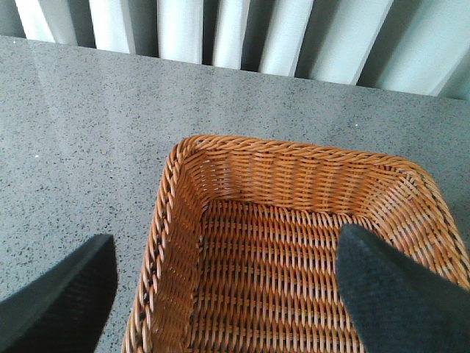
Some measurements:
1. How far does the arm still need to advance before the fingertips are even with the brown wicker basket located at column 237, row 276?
15.2 centimetres.
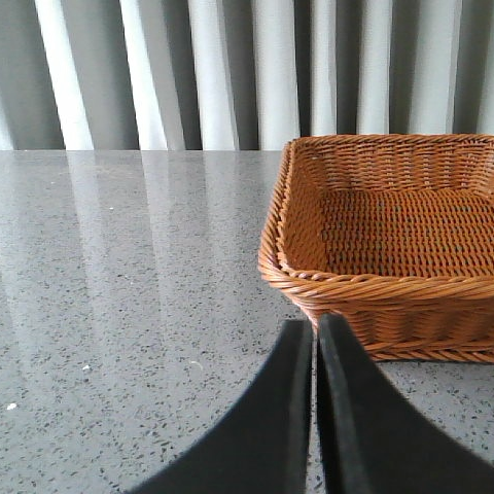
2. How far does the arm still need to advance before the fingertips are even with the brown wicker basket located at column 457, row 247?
29.8 centimetres.
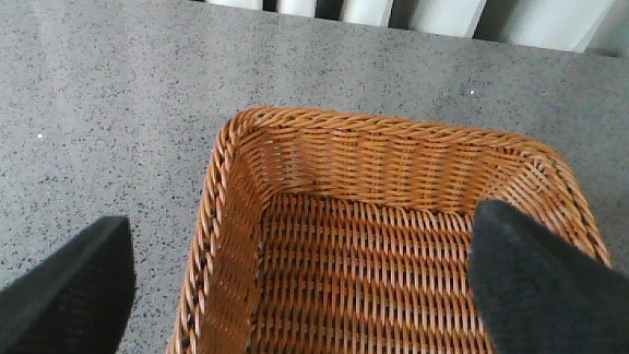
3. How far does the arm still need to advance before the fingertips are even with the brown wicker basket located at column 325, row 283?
18.5 centimetres.
